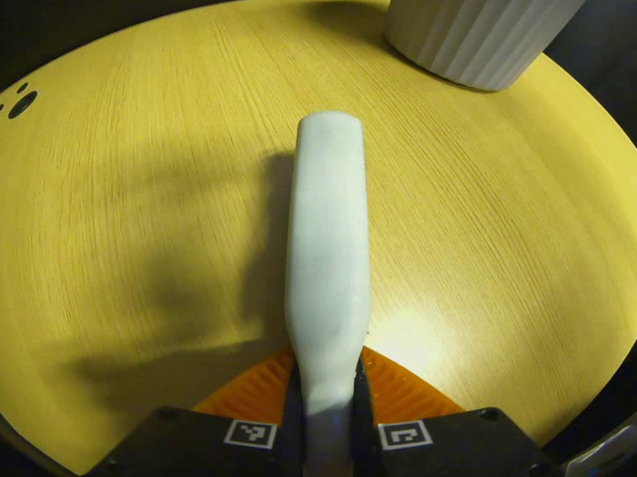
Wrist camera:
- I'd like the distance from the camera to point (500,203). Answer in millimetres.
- The camera is 191 mm from point (500,203).
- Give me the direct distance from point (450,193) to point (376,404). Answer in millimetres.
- It's about 161 mm.
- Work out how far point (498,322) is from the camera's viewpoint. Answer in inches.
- I'd estimate 6.5 in.
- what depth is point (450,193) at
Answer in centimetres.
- I'd say 18.8 cm.
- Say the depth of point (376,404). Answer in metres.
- I'd estimate 0.089 m.
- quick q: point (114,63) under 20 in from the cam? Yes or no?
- Yes.
